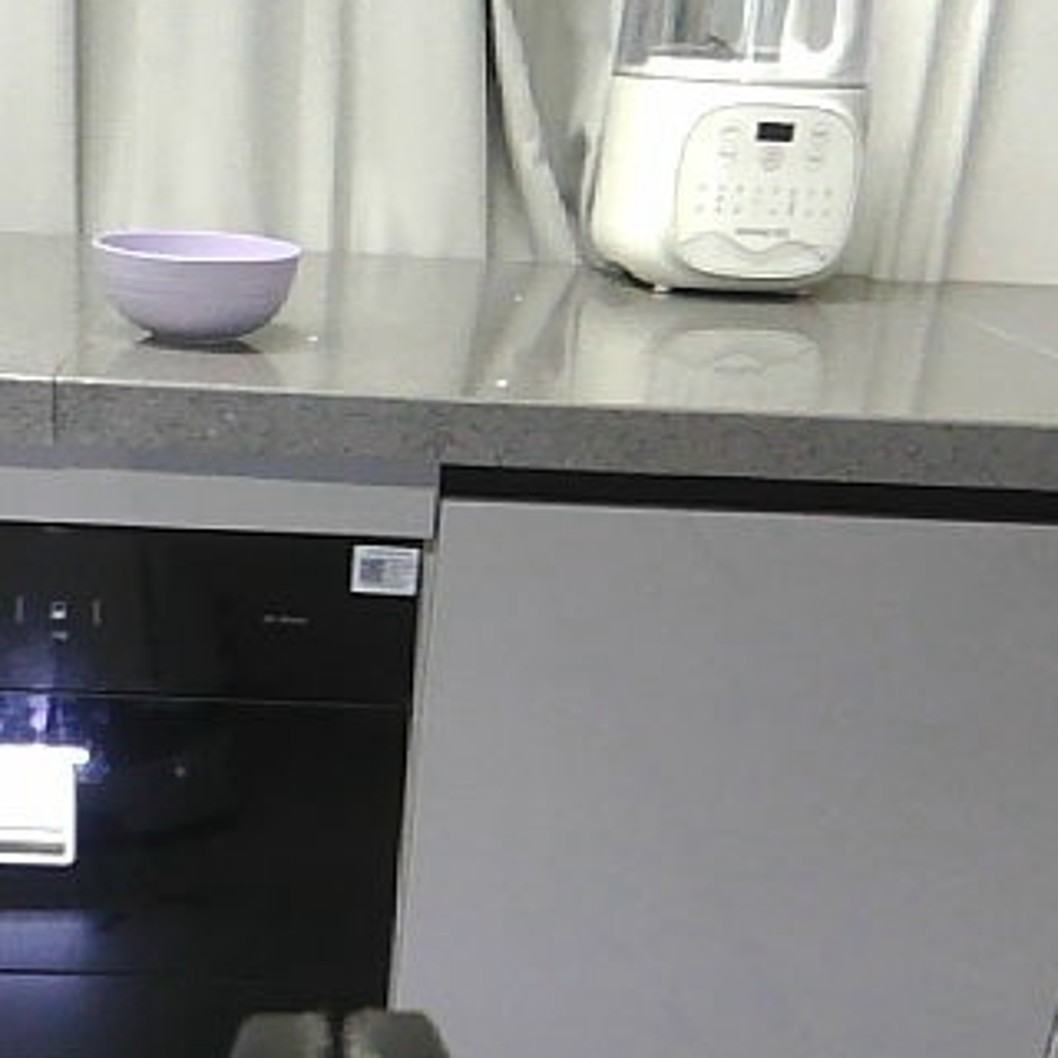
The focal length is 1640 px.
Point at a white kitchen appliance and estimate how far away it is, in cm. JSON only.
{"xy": [729, 163], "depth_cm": 129.3}
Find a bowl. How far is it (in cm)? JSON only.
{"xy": [180, 282], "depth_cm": 99.1}
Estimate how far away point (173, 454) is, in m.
0.95
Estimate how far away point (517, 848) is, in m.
1.07
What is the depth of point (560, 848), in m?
1.07
